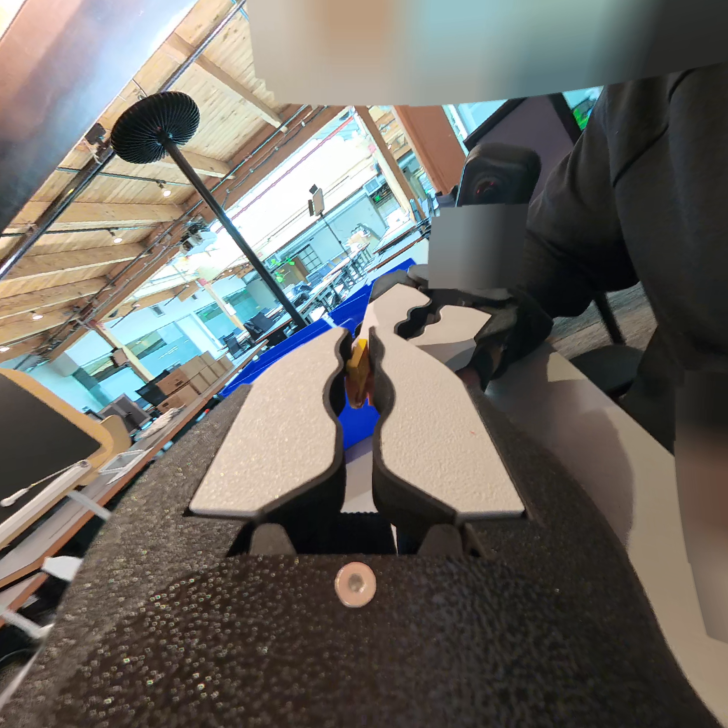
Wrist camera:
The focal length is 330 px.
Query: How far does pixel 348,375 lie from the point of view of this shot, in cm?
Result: 12.2
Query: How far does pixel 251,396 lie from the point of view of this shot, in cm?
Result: 9.0
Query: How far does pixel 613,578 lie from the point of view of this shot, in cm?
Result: 5.5
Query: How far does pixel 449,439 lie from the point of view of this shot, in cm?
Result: 7.8
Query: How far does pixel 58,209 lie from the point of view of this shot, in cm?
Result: 339.4
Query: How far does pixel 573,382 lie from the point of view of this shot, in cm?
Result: 28.9
